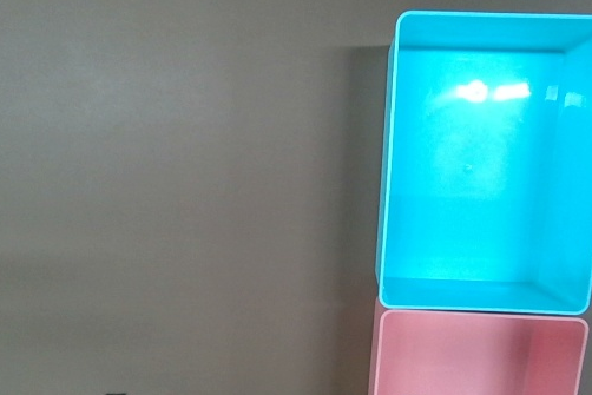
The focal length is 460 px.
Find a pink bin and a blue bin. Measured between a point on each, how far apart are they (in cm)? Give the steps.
Pink bin: pixel (494, 377), depth ≈ 63.6 cm
Blue bin: pixel (504, 100), depth ≈ 57.4 cm
Gap in the image plane ≈ 37.0 cm
Depth gap = 63.6 − 57.4 = 6.2 cm
Total distance = √(gap in the image plane² + depth gap²) = √(37.0² + 6.2²) = 37.5 cm
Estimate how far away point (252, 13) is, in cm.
56.3
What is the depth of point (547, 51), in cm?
55.8
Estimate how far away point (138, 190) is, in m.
0.608
